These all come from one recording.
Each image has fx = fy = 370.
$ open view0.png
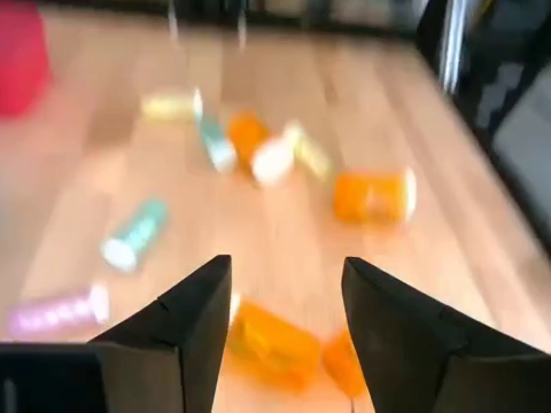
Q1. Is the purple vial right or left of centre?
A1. left

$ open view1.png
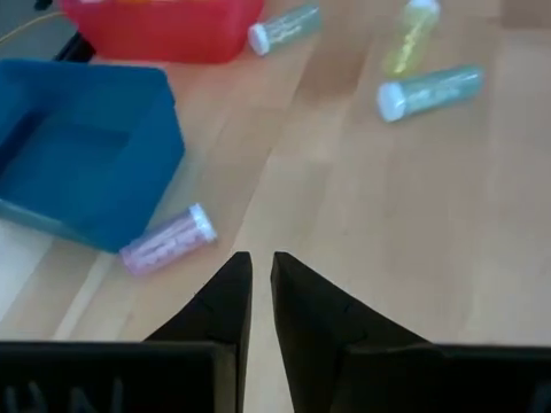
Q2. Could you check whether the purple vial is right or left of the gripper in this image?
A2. left

